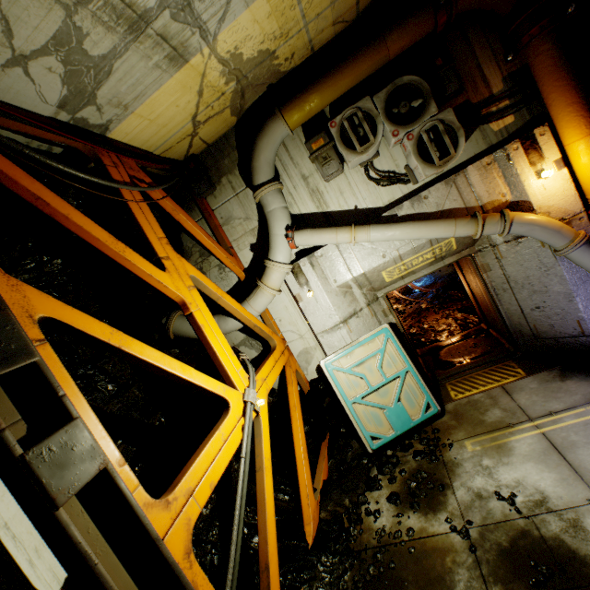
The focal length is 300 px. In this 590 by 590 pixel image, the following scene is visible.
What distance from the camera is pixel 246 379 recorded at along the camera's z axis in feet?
16.1

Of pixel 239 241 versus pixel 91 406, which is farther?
pixel 239 241

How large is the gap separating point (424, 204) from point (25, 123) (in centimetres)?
587

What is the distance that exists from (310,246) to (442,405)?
431cm

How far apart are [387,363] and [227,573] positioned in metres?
4.16

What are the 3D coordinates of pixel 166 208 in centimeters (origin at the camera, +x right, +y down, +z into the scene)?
(-233, -156, 535)

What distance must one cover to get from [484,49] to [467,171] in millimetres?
2010

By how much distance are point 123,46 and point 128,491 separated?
4665mm

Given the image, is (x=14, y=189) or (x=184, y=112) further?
(x=184, y=112)

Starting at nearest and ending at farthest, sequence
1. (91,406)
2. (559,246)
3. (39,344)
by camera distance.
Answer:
1. (39,344)
2. (91,406)
3. (559,246)

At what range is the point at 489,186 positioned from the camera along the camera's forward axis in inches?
205

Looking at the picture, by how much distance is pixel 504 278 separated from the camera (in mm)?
5816

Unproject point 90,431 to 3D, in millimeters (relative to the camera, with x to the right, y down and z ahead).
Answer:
(-1724, 1156, 2490)

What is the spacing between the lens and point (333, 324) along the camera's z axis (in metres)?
6.25

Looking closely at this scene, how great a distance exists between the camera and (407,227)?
533 cm

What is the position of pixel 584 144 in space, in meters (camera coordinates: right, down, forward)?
(4.43, -2.31, 4.52)

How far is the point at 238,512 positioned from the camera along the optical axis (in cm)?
339

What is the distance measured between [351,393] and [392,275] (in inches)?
101

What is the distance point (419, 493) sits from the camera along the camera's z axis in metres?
4.56

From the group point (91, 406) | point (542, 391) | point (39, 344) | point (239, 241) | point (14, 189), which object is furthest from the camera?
point (239, 241)

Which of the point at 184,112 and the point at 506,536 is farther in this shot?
the point at 184,112

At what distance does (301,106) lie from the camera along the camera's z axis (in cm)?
525

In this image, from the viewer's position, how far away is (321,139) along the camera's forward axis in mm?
5551
